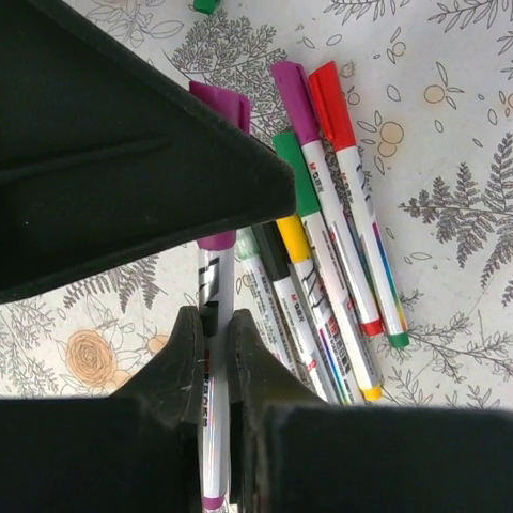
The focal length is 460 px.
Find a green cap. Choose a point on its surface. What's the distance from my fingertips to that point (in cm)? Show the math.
Where the fingertips would meet: at (220, 318), depth ≈ 14.9 cm
Green cap: at (285, 143), depth ≈ 22.5 cm
Ahead = object depth − fingertip depth = 22.5 − 14.9 = 7.6 cm
Right of the fingertips ≈ 3.2 cm
Down from the fingertips ≈ -7.6 cm
Total distance = √(ahead² + right² + down²) = √(7.6² + 3.2² + (-7.6)²) = 11.2 cm
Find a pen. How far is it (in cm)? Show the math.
Location: (326, 90)
Edges: (320, 67), (397, 348)
Apparent span = √((397 − 320)² + (348 − 67)²) = 291 px
Physical span ≈ 13.9 cm
Distance = focal length × physical span ÷ apparent span = 460 × 13.9 ÷ 291 = 22.0 cm
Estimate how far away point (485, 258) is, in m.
0.21
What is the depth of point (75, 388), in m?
0.32
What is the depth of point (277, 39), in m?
0.23
